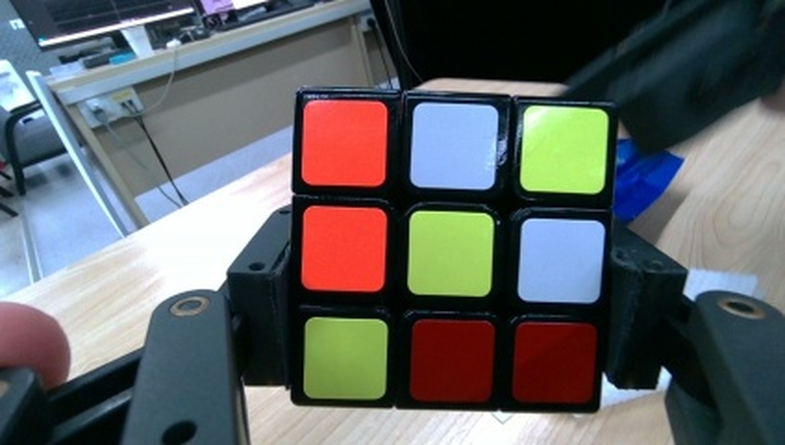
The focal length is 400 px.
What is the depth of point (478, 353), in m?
0.077
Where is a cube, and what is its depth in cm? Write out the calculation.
Position in the image: (448, 251)
Opposite edges: (290, 245), (607, 257)
Size in the image = sqrt((607 - 290)^2 + (257 - 245)^2) = 317 px
Real size ≈ 6.1 cm
Depth = focal length * real size / size in the image = 400 * 6.1 / 317 = 7.7 cm
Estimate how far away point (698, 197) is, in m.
0.296
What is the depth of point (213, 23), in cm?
178.2
